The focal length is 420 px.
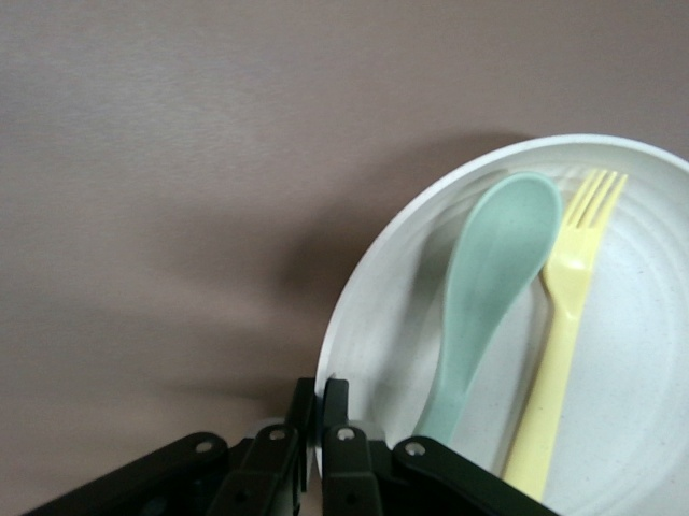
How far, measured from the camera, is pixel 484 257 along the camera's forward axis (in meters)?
0.166

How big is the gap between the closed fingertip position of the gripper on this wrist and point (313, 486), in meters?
0.043

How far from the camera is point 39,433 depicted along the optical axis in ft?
0.536

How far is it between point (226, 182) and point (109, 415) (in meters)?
0.105

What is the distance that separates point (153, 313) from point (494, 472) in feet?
0.552

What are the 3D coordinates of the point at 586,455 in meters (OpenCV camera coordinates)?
(0.116, 0.094, 0.201)

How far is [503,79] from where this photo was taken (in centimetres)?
16.7

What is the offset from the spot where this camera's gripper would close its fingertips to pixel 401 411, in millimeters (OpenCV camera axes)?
(33, 1, 14)

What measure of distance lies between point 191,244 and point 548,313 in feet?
0.512

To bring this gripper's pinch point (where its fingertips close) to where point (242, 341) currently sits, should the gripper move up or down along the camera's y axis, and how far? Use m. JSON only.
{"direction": "up", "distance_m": 0.030}

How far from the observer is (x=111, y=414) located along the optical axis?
166 mm

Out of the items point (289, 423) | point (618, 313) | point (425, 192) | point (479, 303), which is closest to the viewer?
point (289, 423)

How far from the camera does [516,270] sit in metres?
0.169

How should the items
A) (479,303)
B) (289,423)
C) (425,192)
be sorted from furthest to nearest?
(479,303) → (425,192) → (289,423)

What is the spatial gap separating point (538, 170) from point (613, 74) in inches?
2.26

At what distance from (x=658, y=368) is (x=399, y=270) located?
141 millimetres

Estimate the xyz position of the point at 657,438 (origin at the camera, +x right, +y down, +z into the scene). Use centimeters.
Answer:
(15.1, 8.6, 20.1)

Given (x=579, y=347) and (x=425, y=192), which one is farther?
(x=579, y=347)

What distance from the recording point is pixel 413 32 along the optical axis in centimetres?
15.9

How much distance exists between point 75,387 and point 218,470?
9.1cm

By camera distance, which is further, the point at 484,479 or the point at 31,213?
the point at 31,213

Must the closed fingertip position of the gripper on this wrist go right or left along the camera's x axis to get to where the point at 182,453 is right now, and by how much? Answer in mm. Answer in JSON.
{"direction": "left", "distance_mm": 33}

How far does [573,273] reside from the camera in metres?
0.179

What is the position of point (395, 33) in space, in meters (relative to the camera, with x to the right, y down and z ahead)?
(0.018, -0.087, 0.158)

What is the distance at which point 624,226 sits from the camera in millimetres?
179

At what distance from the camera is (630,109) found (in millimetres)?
177
